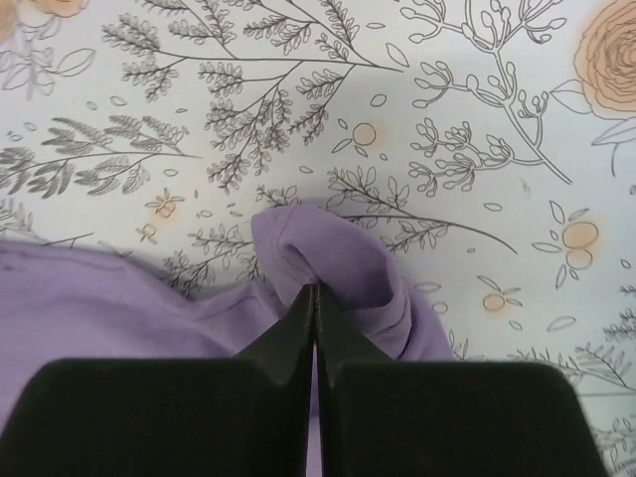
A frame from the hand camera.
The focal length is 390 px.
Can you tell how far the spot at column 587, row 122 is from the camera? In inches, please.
5.5 in
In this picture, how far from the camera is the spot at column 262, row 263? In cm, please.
17.0 cm
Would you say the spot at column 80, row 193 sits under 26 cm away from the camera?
yes
